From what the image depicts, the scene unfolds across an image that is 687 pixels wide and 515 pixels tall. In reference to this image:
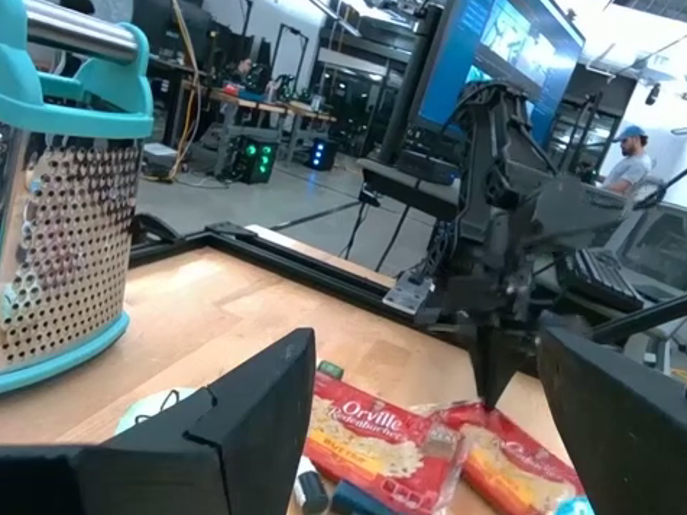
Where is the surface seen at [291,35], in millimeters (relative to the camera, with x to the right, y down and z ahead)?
(-587, -2555, 5464)

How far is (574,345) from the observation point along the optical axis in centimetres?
9.0

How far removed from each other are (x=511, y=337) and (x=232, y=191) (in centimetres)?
420.1

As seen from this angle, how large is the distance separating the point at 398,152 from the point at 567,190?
769 millimetres

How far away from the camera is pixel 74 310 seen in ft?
1.186

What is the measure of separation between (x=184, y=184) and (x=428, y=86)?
3543 millimetres

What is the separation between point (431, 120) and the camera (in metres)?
1.052

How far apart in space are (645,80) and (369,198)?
4.622 metres

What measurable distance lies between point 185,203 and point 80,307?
11.485 ft

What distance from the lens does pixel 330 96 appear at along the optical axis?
5.694m

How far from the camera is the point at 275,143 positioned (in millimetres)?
5269

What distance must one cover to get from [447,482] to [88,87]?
0.405m

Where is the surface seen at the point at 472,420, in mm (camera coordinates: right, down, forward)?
(121, 152, 428)

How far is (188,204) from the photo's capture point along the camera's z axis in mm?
3674

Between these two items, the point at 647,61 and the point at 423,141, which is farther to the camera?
the point at 647,61

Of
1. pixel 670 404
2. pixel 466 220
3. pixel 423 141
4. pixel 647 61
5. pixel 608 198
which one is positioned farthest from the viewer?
pixel 647 61

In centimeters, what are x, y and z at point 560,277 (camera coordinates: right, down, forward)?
(41.2, 3.7, 85.6)

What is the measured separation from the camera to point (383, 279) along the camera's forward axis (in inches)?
31.01

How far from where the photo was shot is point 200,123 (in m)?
4.770

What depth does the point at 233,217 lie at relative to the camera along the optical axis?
12.205 ft

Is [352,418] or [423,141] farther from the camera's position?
[423,141]

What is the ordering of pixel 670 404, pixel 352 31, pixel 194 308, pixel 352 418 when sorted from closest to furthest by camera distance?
pixel 670 404 → pixel 352 418 → pixel 194 308 → pixel 352 31

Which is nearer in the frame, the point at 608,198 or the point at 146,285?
the point at 608,198
